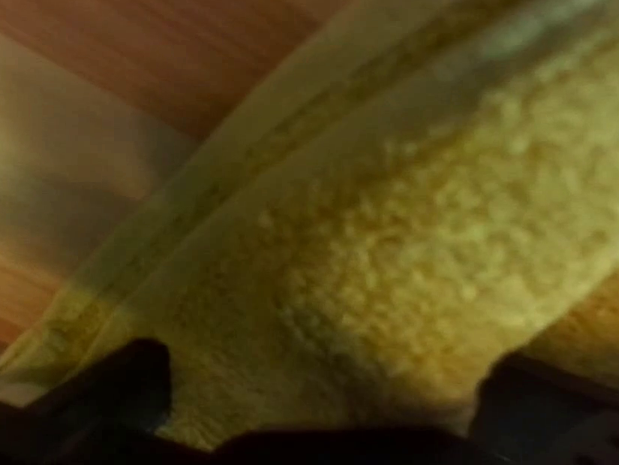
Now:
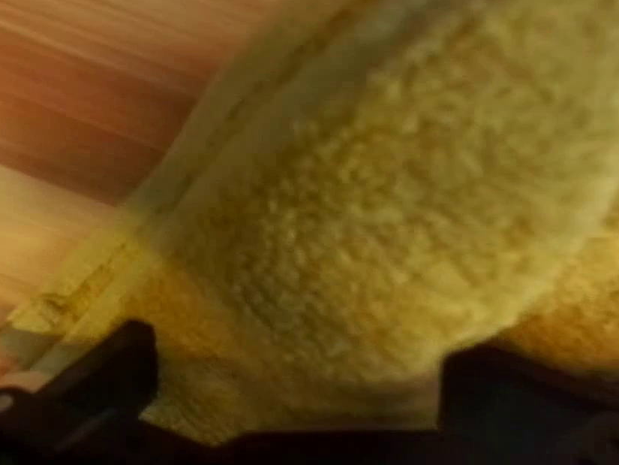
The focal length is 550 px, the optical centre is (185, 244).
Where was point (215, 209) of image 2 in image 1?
moved
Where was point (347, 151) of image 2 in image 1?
moved
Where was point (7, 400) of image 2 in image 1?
on the gripper
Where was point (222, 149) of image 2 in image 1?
moved
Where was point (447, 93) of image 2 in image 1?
moved
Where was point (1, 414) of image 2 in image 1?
on the gripper
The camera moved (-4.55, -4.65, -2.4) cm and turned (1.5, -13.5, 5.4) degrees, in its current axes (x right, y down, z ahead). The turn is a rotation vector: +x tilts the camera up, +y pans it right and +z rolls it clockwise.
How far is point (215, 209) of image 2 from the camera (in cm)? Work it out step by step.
In image 1: it moved, so can't triangulate
Depth by eye ≈ 11.9 cm
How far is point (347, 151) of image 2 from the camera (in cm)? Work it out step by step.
In image 1: it moved, so can't triangulate
Depth by eye ≈ 10.4 cm
